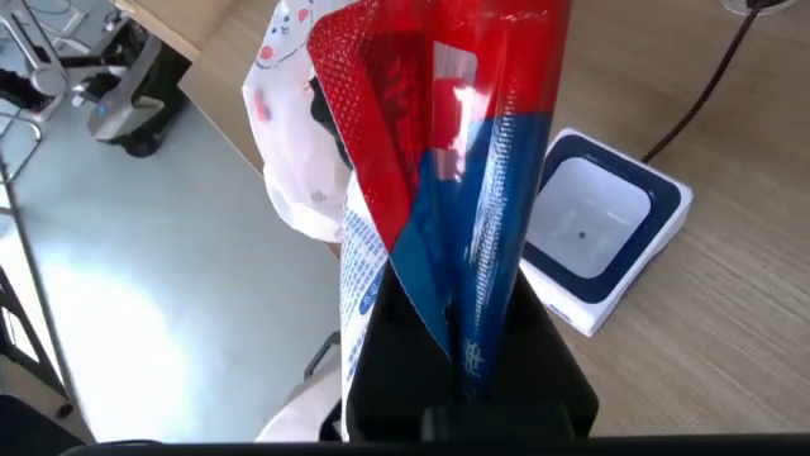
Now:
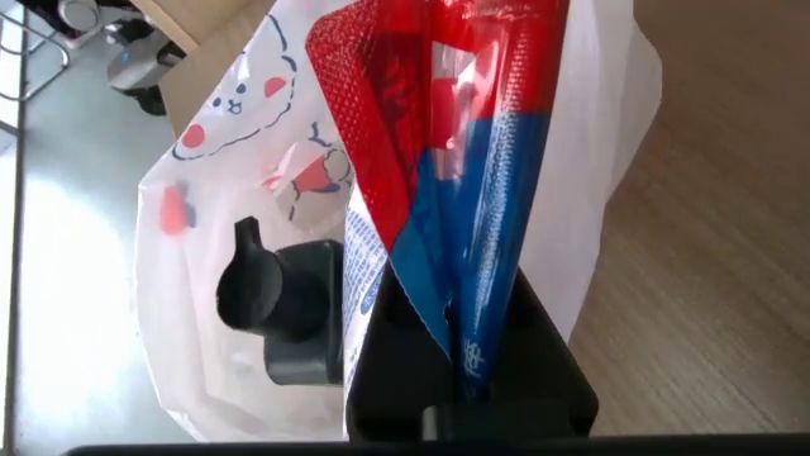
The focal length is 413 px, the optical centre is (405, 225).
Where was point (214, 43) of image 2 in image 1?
[216, 47]
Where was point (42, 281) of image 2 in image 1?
[82, 332]
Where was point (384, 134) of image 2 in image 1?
on the gripper
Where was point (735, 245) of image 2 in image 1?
[588, 46]
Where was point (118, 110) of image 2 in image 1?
[104, 164]
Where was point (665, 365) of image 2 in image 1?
[564, 120]
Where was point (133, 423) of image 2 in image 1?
[205, 421]
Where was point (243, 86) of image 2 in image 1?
[290, 19]
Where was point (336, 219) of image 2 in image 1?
hidden
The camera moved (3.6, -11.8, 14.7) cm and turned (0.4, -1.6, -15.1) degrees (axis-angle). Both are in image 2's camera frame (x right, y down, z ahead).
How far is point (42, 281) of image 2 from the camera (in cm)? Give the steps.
Same point in image 1: (82, 332)
Lens distortion: small
Without the rotation = (82, 332) rotated by (-0.4, 1.6, 15.1) degrees = (83, 248)
Disparity in x = 83 - 42 = 41 px
Pixels from centre = 83 - 405 = -322 px
Depth = (focal length * move right - pixels from centre * move ahead) / disparity = (413 * 3.6 - (-322) * 14.7) / 41 = (1486.8 - (-4733.4)) / 41 = 6220.2 / 41 = 151.7 cm
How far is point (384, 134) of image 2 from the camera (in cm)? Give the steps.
Same point in image 1: it moves with the camera, so can't triangulate
Depth ~ 5.8 cm
